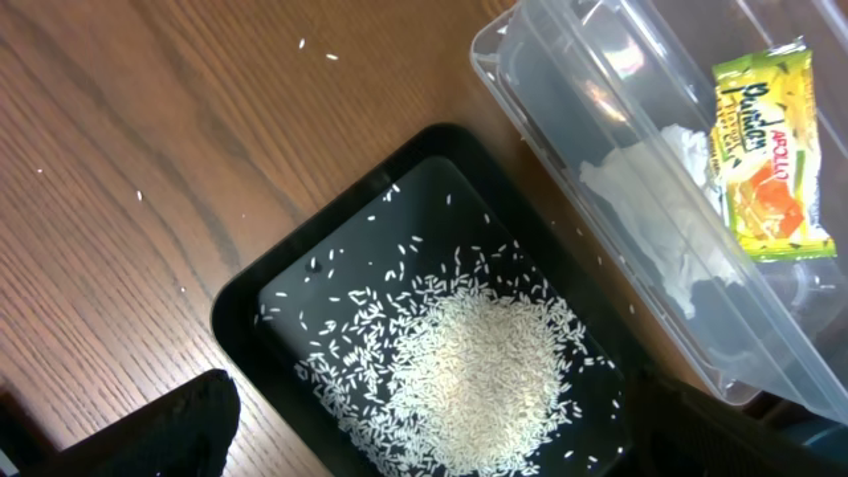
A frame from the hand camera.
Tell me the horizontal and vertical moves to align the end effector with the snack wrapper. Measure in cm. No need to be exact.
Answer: Right by 21 centimeters and up by 1 centimeter
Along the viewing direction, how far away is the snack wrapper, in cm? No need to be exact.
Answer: 26 centimeters
